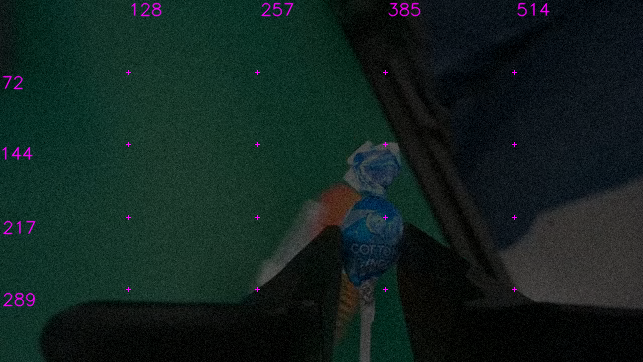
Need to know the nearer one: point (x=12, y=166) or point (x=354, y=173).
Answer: Pretty sure it's point (x=354, y=173).
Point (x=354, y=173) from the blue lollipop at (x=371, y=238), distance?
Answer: Best guess: 0.026 meters.
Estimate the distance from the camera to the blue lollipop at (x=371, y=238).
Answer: It's 0.092 meters away.
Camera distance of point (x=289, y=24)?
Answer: The camera is 0.185 meters from point (x=289, y=24).
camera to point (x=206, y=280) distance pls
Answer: Around 0.147 meters.
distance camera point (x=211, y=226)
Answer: Around 0.153 meters.
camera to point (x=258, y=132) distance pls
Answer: It's about 0.167 meters away.
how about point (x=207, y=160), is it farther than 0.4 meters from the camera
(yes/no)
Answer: no
